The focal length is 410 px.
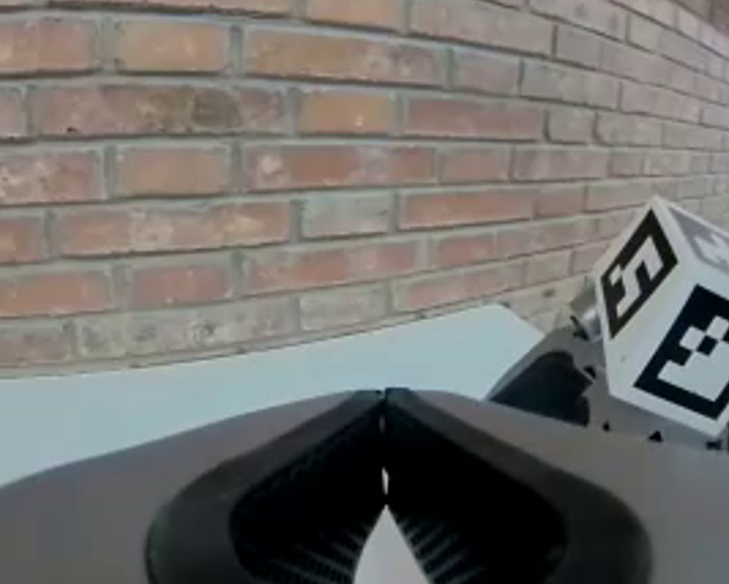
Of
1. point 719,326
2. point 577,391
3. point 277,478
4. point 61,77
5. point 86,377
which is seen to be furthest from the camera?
point 86,377

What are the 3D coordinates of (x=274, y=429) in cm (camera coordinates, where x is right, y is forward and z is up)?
(-2.1, 9.8, -3.3)

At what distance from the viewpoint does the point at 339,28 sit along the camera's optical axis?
36.4cm

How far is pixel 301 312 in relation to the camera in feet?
1.643

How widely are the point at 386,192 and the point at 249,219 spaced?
161 millimetres

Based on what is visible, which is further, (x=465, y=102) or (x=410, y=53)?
(x=465, y=102)

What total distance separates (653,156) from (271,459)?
0.893 m

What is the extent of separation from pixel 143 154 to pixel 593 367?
0.406 m

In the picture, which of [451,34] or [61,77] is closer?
[61,77]

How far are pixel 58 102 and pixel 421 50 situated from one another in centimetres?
37.9

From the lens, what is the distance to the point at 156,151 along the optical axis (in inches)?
13.99

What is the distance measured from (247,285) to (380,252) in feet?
0.542

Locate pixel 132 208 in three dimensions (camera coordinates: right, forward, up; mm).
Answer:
(-228, 370, 74)

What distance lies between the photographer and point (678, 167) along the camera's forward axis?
745 mm

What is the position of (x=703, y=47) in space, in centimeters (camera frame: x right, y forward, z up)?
(74.9, 63.2, 50.2)

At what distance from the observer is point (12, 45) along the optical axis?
25.7cm

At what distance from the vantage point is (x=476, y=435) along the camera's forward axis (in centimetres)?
8.8

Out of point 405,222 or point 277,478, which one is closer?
point 277,478

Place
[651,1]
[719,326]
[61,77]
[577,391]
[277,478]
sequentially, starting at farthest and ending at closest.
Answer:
[651,1] → [61,77] → [577,391] → [719,326] → [277,478]

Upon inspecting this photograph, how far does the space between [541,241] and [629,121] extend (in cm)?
28.5

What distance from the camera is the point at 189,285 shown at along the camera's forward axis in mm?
430

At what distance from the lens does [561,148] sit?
1.837 feet

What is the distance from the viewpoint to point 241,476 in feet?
0.261
